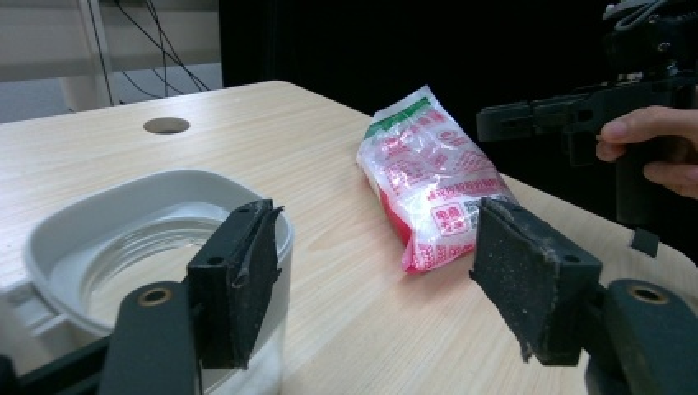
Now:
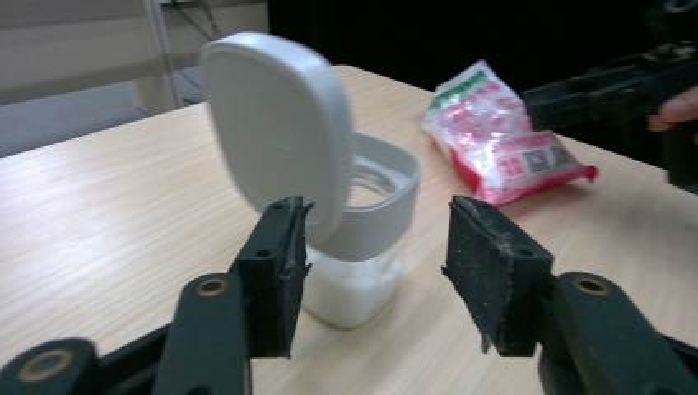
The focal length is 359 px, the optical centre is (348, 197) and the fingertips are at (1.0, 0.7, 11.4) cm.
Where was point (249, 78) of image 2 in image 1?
out of view
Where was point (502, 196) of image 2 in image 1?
[436, 257]
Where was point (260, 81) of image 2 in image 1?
out of view
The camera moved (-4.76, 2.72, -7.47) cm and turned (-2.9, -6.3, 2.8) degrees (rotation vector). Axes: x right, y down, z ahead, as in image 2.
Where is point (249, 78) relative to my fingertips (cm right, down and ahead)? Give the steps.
Same point in image 1: out of view, so can't triangulate
Depth ≈ 13.1 cm
Right of the camera = (x − centre x) × depth ÷ focal length = (249 − 348) × 13.1 ÷ 359 = -3.6 cm
Down from the camera = (y − centre y) × depth ÷ focal length = (78 − 197) × 13.1 ÷ 359 = -4.3 cm
From the fingertips = (right, down, depth) − fingertips = (-3.6, -4.3, 13.1) − (1.0, 0.7, 11.4) = (-4.6, -5.0, 1.7) cm
Would closing now pinch that exact spot? no
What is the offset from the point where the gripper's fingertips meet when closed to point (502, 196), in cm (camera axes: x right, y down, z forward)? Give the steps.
Same point in image 1: (436, 257)
Lens distortion: small
Without the rotation = (436, 257) rotated by (2.9, 6.3, -2.8) degrees = (481, 235)
Disparity in y = 235 − 196 = 39 px
Pixels from centre = 235 − 197 = 38 px
Depth = (focal length × move down − pixels from centre × move ahead) ÷ disparity = (359 × 2.72 − 38 × (-7.47)) ÷ 39 = (976.48 − (-283.86)) ÷ 39 = 1260.34 ÷ 39 = 32.3 cm
Right of the camera = (x − centre x) × depth ÷ focal length = (502 − 348) × 32.3 ÷ 359 = 13.9 cm
Down from the camera = (y − centre y) × depth ÷ focal length = (196 − 197) × 32.3 ÷ 359 = -0.1 cm
From the fingertips = (right, down, depth) − fingertips = (13.9, -0.1, 32.3) − (1.0, 0.7, 11.4) = (12.9, -0.8, 20.9) cm
Would closing now pinch that exact spot? no
